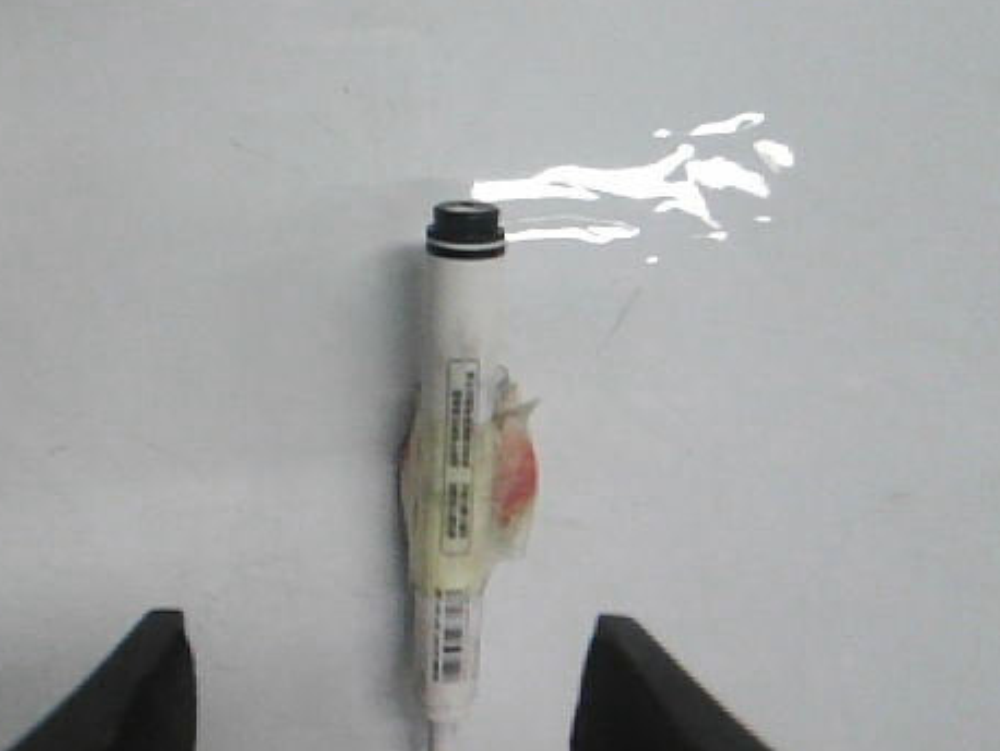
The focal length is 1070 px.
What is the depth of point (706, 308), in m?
0.236
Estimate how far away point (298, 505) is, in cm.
24.7
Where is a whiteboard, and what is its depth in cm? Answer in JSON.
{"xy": [64, 186], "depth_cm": 22.5}
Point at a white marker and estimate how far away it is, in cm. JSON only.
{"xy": [466, 492], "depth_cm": 22.0}
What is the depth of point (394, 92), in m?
0.221
